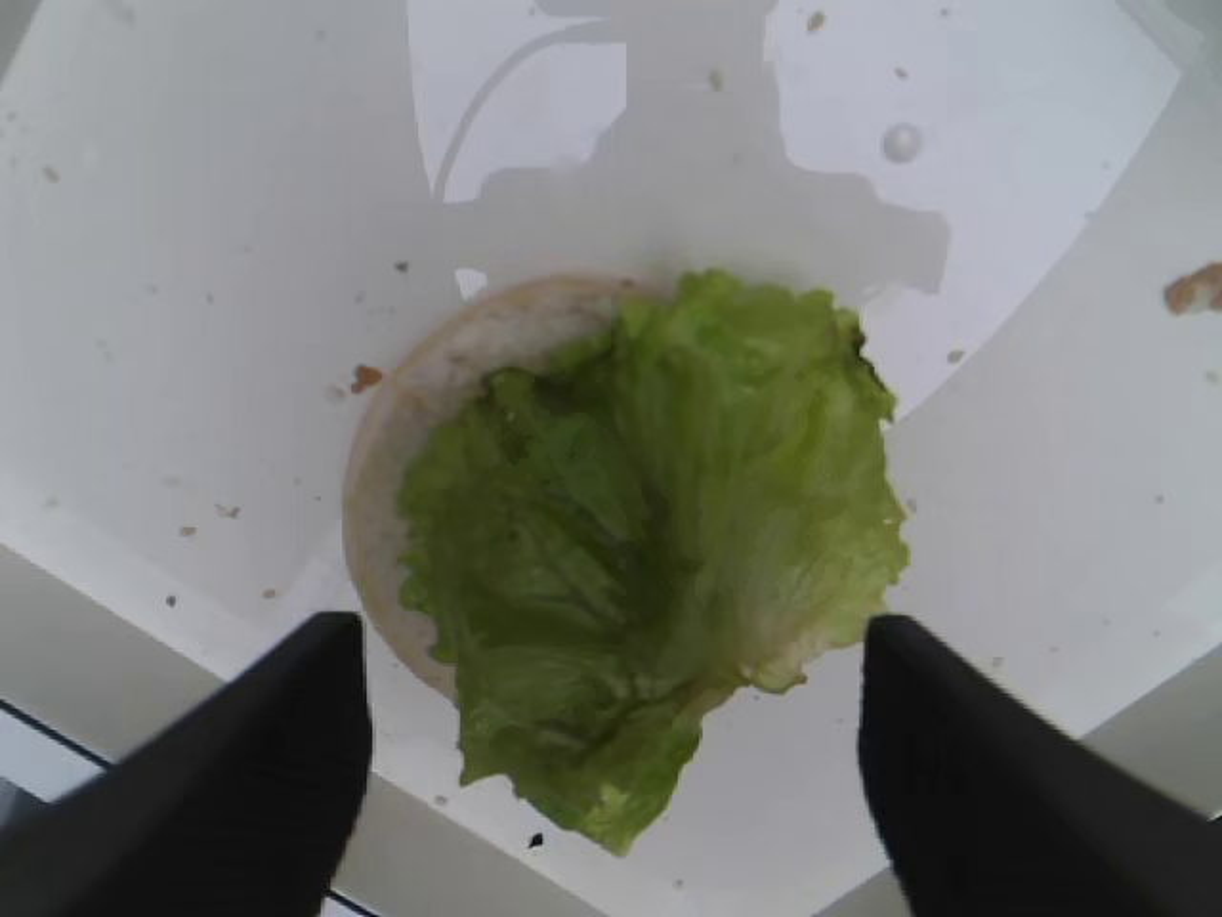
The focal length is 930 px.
Does the lettuce fit in 20 cm of space side to side?
(1) No
(2) Yes
2

how far away is the lettuce from the camera in this shot
(1) 14 cm
(2) 29 cm
1

